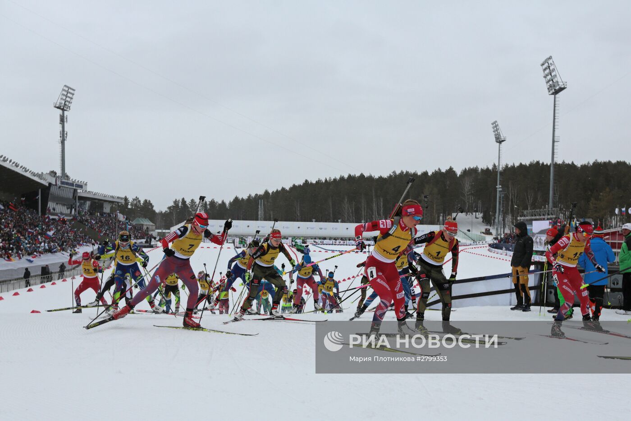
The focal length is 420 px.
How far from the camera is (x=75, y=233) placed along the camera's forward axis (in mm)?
38250

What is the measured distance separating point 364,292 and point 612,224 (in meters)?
69.5

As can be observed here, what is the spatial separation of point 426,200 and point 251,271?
448 cm

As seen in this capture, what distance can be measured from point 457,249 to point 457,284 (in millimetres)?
4502

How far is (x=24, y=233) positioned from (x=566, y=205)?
75045 mm

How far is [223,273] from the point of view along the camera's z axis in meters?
26.5

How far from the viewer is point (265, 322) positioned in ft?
25.6

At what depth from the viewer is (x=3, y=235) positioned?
22.8m

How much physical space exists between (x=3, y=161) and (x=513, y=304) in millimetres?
29490

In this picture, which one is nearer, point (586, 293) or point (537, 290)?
point (586, 293)

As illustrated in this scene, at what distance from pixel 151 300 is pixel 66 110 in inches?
2018

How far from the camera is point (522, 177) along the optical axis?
255 feet

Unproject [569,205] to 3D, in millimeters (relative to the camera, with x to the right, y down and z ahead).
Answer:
(42948, -762, 70875)

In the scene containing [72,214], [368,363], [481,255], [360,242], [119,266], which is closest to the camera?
[368,363]

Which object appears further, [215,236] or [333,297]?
[333,297]

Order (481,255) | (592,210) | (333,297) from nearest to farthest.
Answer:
1. (333,297)
2. (481,255)
3. (592,210)

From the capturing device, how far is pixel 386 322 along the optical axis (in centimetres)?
799

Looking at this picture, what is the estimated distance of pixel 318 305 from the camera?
1232cm

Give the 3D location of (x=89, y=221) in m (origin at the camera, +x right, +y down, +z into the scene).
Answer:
(-25.63, 1.23, 47.62)

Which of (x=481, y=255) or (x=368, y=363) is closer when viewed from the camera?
(x=368, y=363)

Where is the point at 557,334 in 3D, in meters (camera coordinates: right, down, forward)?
(3.75, 1.91, 6.49)

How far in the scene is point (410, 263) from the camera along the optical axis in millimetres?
8750

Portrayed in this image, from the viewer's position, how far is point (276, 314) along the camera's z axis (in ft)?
29.6
